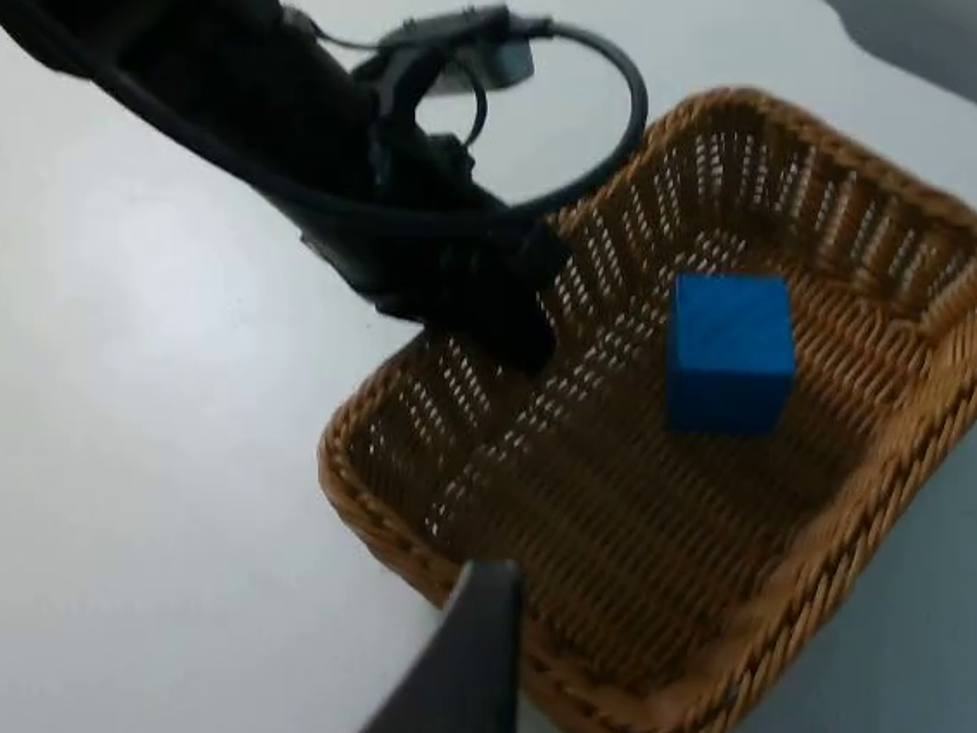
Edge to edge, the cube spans 6 centimeters.
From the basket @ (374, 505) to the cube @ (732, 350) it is 17 centimeters.
